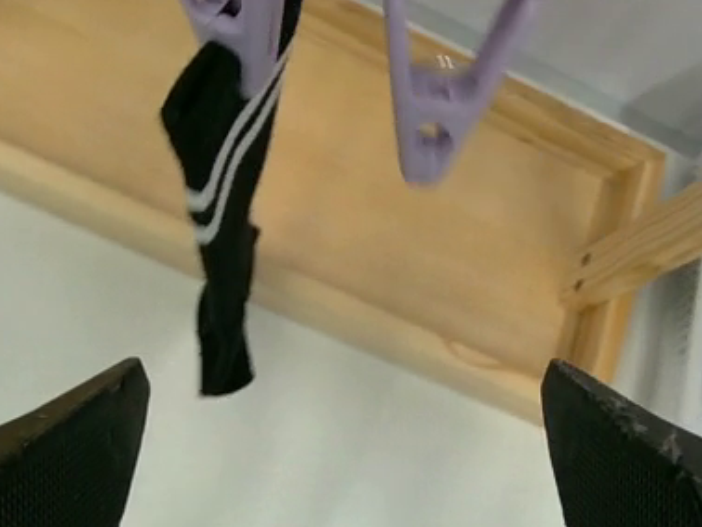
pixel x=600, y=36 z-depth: 61.6 centimeters.
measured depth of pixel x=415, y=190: 56.9 centimeters.
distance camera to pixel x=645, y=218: 49.0 centimeters.
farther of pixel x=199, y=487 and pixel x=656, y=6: Pixel x=656, y=6.
